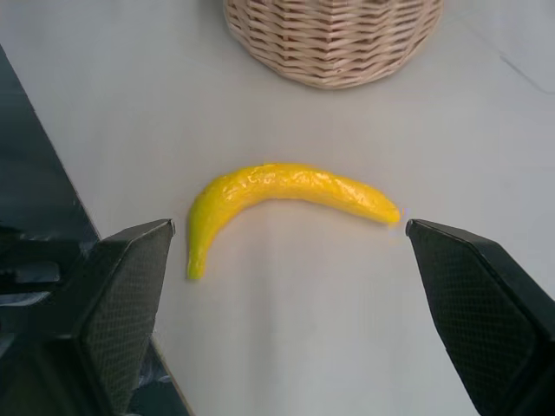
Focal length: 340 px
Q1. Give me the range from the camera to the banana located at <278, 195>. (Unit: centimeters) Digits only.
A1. 24.0

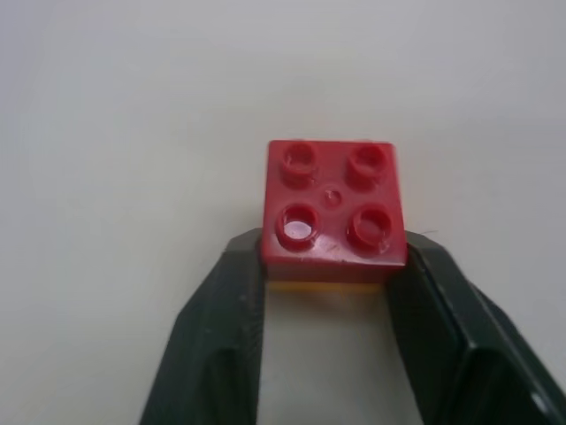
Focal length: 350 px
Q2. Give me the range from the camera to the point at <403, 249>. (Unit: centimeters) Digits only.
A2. 7.8

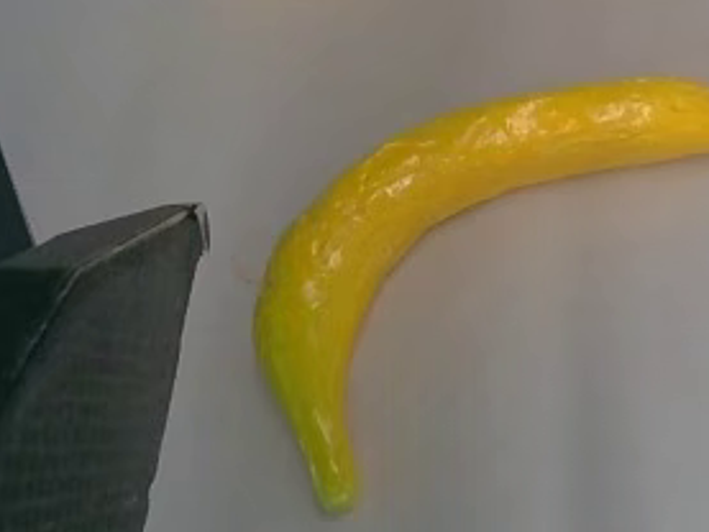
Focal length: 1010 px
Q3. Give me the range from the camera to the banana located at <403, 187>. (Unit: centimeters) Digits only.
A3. 26.3

